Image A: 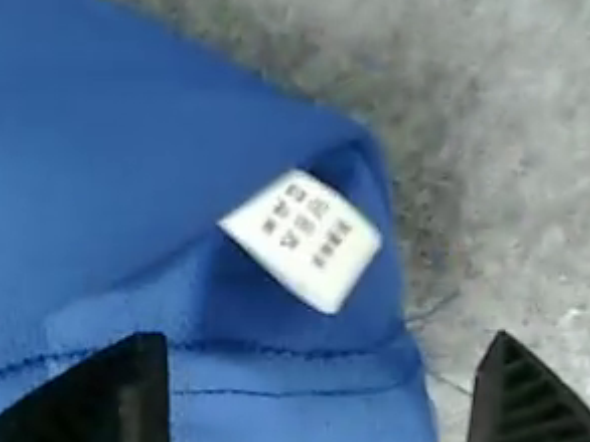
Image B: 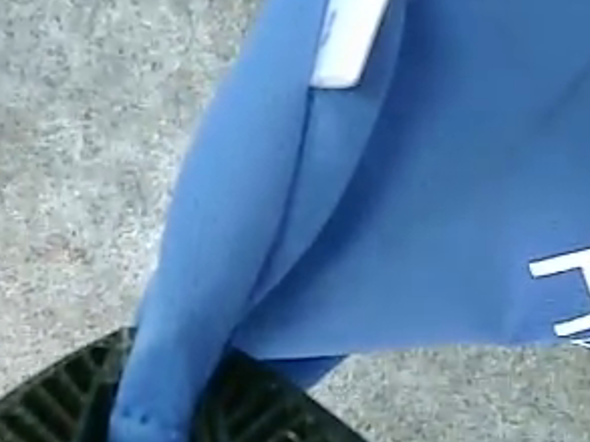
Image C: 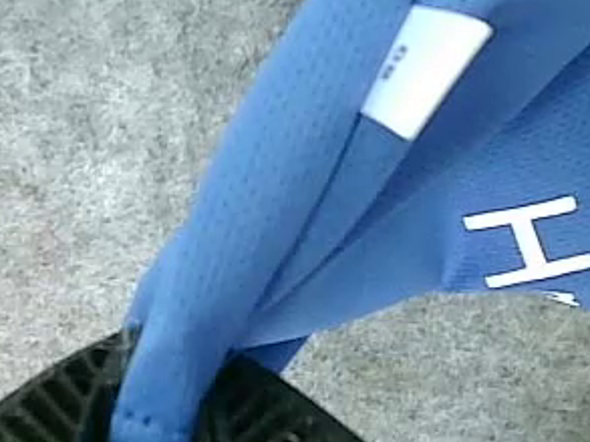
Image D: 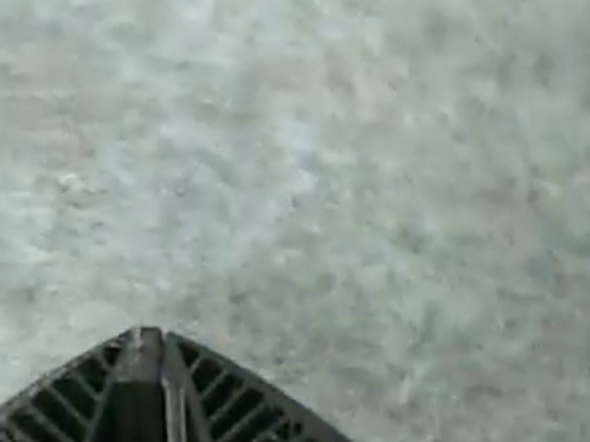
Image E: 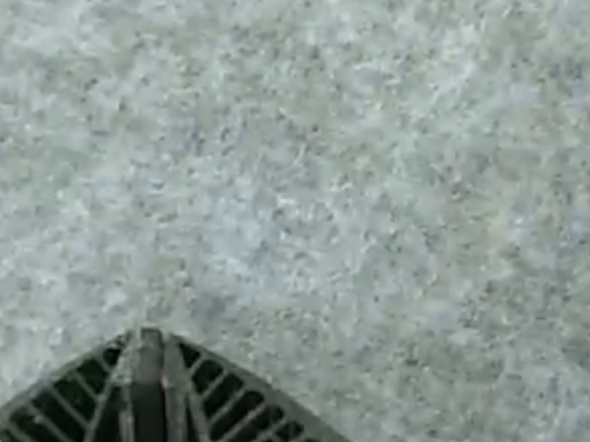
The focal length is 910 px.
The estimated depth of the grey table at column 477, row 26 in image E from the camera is 15cm.
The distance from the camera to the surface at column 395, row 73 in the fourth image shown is 14cm.
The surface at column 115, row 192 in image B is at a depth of 19cm.
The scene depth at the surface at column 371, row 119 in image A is 13cm.
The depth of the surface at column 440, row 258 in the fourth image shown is 14cm.
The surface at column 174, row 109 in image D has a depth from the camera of 14cm.
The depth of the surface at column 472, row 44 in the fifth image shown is 15cm.
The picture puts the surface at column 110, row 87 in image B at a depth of 18cm.
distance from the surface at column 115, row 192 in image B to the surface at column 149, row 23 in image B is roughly 4cm
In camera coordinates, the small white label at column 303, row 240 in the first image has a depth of 11cm.
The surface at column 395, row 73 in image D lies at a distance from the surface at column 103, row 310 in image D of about 6cm.
